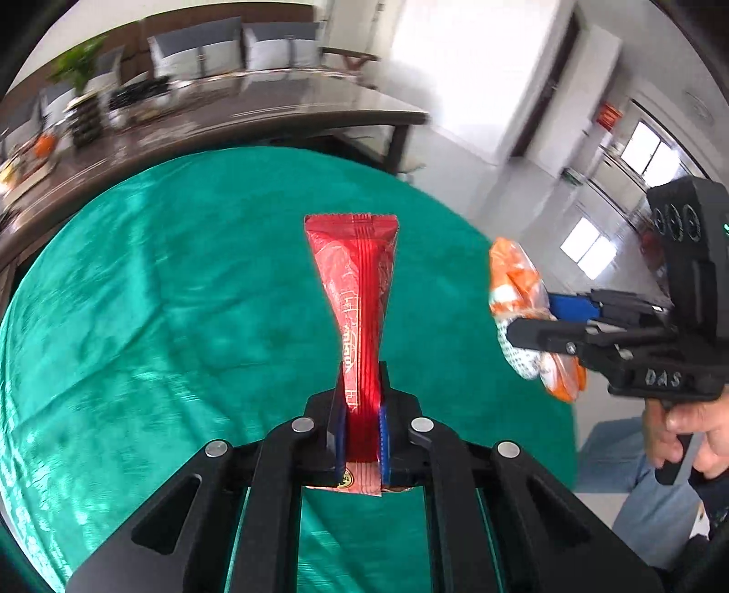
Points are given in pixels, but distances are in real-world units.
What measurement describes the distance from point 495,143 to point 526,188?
0.458m

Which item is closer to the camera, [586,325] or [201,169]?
[586,325]

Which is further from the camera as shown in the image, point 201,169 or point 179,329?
point 201,169

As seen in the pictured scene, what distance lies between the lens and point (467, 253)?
12.31 inches

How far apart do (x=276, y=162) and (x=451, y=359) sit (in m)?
0.355

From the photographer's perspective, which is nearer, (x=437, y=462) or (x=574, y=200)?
(x=437, y=462)

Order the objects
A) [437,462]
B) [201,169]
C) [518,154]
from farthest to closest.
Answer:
[518,154] > [201,169] > [437,462]

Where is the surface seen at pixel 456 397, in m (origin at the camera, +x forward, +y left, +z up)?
(0.199, -0.071, -0.070)

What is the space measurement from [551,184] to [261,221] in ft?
10.642

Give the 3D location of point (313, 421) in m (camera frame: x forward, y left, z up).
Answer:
(0.078, 0.015, -0.035)

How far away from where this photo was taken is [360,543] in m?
0.123

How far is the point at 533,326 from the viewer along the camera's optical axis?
0.140m

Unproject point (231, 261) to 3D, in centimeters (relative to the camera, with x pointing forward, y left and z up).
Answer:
(23.4, 12.2, 4.0)

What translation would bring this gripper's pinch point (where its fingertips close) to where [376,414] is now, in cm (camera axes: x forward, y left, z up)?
(-3.9, -0.4, -0.3)

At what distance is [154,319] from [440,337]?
0.793ft

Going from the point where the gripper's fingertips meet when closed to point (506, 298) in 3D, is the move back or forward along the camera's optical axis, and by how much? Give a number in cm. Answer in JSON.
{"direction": "forward", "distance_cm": 3.2}

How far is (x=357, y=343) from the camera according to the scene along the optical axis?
0.318 feet

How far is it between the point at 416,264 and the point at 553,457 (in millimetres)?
232

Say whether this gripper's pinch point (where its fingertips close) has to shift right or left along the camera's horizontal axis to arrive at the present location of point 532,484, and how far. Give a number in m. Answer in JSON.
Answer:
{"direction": "right", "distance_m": 0.045}

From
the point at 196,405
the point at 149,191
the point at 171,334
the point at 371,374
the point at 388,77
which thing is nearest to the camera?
the point at 371,374

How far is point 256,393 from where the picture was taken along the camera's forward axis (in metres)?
0.171

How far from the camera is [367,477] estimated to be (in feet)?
0.293

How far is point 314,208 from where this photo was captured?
30.5cm

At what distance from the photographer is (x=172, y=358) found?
168 millimetres

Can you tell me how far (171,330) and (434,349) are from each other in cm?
21.2

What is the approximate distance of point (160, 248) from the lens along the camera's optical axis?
0.224 m

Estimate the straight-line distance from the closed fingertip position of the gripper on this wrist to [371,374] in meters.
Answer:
0.037
